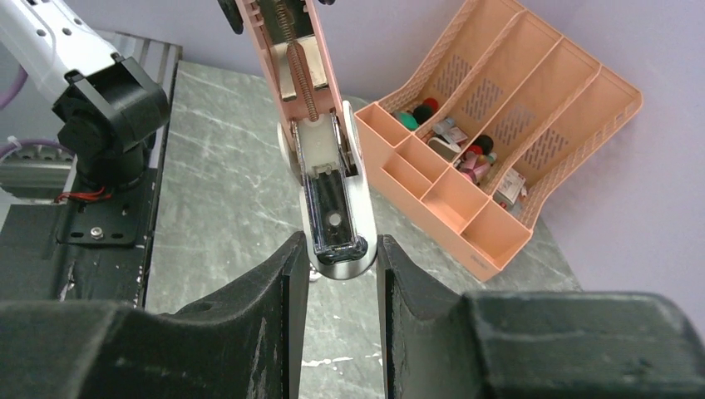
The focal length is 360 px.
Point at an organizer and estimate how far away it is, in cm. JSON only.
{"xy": [485, 83], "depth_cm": 73.2}
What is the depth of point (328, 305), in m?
0.445
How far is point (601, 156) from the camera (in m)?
0.663
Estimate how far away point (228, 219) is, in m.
0.461
